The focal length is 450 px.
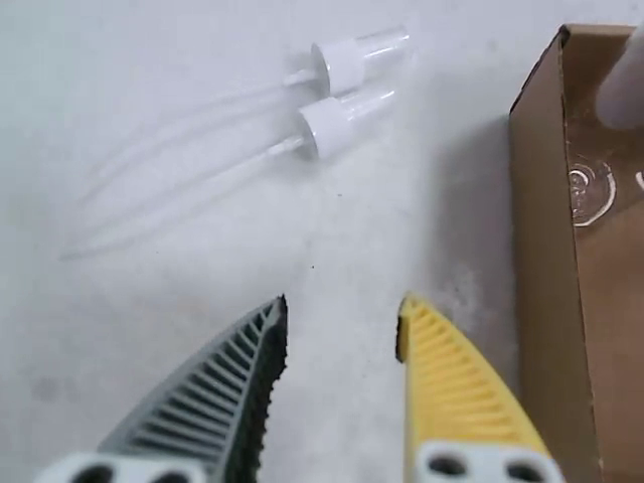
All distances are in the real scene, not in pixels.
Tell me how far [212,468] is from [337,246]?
0.12m

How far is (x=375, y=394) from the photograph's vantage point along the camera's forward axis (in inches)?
6.82

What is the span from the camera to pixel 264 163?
0.21m

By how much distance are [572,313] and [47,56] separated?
0.27 meters

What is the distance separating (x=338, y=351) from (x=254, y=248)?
57 millimetres

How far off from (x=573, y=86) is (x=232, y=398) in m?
0.17

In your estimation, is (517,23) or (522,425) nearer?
(522,425)

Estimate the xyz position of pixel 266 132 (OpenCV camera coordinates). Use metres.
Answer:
(-0.026, -0.053, 0.214)

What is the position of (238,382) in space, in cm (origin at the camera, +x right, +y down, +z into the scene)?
(-1.8, 3.0, 9.8)

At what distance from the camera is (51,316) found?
0.630ft

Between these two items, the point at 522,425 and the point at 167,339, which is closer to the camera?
the point at 522,425

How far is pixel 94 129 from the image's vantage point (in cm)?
22.1

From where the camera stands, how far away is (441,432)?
8.6 cm

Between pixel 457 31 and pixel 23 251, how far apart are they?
0.748 ft

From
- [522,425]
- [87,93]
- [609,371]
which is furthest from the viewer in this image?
[87,93]

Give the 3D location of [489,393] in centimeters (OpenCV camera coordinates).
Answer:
(3.5, 3.1, 9.5)

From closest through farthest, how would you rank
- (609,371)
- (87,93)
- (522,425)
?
1. (522,425)
2. (609,371)
3. (87,93)

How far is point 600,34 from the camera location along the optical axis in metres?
0.16

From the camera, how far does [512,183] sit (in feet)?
0.64

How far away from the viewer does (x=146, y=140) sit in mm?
217

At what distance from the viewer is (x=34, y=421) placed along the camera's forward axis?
0.18 metres

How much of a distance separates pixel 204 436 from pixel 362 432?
0.325ft

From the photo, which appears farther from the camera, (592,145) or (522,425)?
(592,145)
